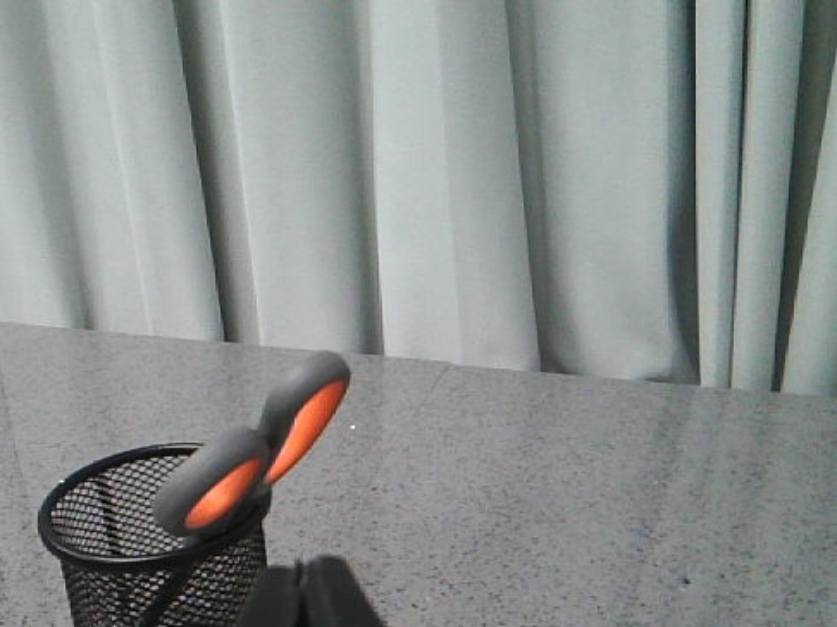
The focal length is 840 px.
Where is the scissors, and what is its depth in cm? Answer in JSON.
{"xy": [233, 472], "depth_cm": 24.4}
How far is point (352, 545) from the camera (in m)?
0.457
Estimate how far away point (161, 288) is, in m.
0.764
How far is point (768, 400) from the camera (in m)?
0.582
